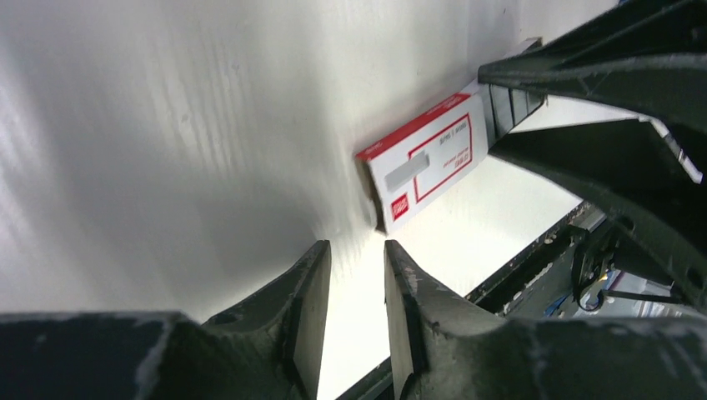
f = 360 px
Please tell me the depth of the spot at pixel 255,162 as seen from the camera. 12.2 cm
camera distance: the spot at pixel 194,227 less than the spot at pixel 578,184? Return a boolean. true
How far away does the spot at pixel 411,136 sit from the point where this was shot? 15.3 cm
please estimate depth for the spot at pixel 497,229 24.9 cm
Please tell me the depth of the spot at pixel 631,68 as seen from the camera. 11.5 cm
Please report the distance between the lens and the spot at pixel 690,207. 13.0 cm
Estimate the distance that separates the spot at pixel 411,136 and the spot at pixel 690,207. 10.5 cm
